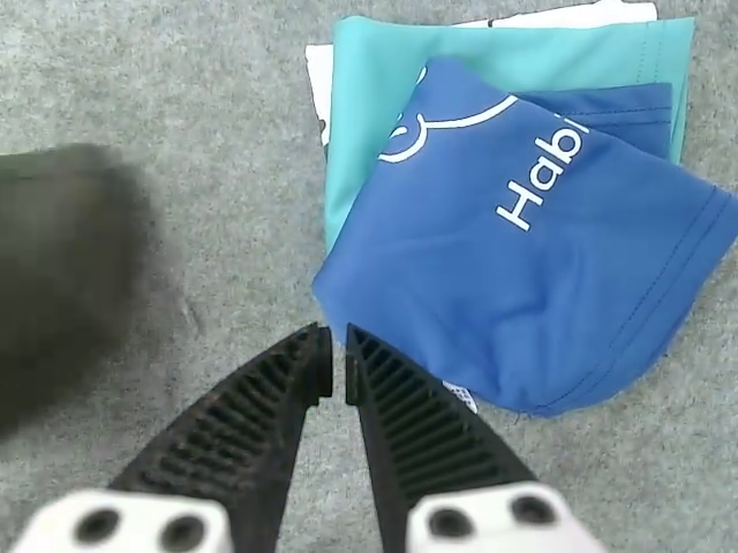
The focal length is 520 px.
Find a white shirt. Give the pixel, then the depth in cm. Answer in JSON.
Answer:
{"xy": [316, 68], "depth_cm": 26.1}

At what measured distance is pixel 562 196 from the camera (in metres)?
0.24

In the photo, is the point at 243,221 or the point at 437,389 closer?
the point at 437,389

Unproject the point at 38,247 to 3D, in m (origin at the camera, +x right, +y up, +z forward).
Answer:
(-0.172, 0.013, 0.280)

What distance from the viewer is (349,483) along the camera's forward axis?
29.2 cm

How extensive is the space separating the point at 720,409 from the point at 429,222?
20.8 centimetres

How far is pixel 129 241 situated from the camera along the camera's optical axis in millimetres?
281

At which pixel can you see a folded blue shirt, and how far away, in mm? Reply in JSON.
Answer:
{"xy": [543, 255], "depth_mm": 239}

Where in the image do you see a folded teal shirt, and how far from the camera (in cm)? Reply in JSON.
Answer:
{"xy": [381, 105], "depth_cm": 25.1}

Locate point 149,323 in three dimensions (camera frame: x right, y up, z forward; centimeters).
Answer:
(-11.5, -2.8, 28.4)

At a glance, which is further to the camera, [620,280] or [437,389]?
[620,280]

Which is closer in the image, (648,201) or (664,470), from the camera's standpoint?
(648,201)

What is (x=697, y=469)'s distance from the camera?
0.972ft

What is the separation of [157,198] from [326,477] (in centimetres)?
17.8

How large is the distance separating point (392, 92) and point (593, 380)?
16.7 centimetres

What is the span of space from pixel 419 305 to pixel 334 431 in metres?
0.10

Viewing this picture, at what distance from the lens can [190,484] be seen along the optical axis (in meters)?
0.08

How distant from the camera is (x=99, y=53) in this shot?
275mm

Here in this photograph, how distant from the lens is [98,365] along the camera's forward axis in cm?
28.5

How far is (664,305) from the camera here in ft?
0.78
